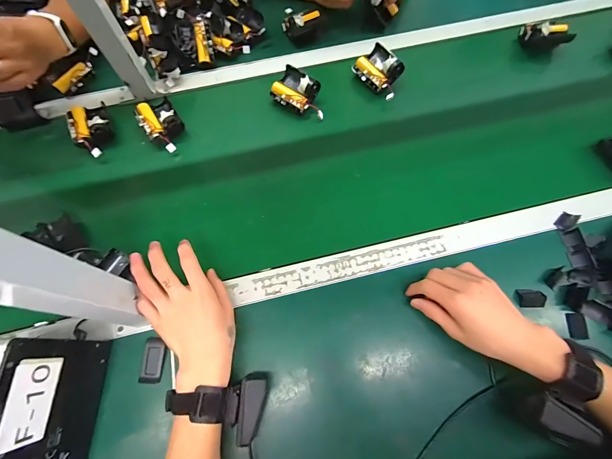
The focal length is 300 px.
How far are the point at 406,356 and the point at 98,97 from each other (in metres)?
0.71

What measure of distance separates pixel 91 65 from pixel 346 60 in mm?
507

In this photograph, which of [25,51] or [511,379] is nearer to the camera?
[511,379]

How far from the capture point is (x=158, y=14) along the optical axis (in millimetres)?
578

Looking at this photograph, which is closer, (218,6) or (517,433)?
(517,433)

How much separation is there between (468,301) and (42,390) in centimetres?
46.0

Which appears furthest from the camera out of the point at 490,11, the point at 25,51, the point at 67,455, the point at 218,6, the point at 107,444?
the point at 490,11

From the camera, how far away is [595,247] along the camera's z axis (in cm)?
43.6

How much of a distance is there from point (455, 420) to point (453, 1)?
1.21m

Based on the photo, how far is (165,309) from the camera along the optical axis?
0.35 metres

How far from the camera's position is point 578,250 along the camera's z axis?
429 mm

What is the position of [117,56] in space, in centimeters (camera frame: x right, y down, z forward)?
(-31.8, -29.2, 49.9)

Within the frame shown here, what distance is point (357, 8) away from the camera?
24.49 inches

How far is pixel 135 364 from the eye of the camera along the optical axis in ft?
1.30

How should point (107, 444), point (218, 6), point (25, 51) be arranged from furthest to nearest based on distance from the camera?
1. point (218, 6)
2. point (25, 51)
3. point (107, 444)

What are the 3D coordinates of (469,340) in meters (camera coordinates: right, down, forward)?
(0.193, 0.131, 0.349)

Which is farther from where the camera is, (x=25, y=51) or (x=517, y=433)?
(x=25, y=51)

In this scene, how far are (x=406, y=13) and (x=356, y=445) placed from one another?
1271mm

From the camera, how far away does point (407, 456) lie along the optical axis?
348mm

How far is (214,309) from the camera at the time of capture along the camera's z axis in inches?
14.03

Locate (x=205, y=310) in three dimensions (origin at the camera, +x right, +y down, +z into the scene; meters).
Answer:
(-0.119, 0.096, 0.350)

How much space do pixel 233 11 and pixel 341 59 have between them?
0.885ft

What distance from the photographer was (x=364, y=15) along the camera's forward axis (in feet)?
2.09
